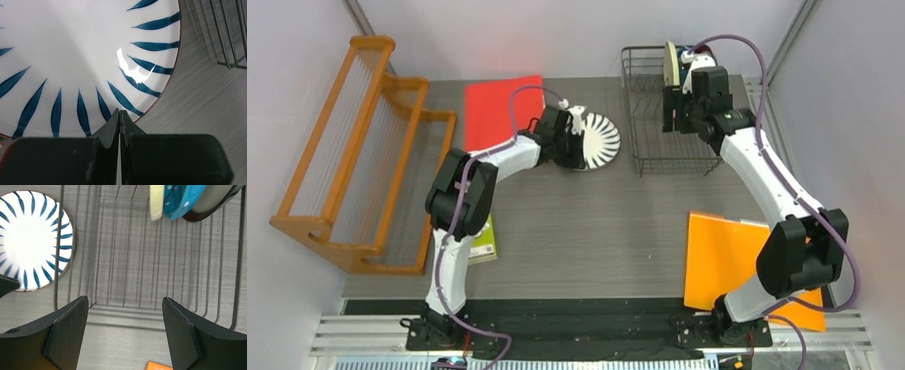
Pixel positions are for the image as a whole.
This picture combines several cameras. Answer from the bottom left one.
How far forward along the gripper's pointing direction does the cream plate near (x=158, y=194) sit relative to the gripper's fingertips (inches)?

4.9 inches

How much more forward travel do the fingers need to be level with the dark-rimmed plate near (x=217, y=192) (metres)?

0.149 metres

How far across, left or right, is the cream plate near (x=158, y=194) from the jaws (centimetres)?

right: 3.8 centimetres

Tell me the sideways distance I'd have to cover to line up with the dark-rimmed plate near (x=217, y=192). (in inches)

right: 4.6 inches

